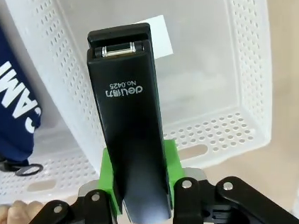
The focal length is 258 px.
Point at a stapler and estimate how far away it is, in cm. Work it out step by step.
Pixel: (129, 118)
Edges: (102, 129), (161, 121)
Span in the image = sqrt((161 - 102)^2 + (129 - 121)^2) = 60 px
True span: about 2.6 cm
Distance = focal length * true span / span in the image = 258 * 2.6 / 60 = 11.2 cm
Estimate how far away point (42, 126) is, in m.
0.35
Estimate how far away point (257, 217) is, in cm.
8.0
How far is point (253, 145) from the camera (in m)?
0.29
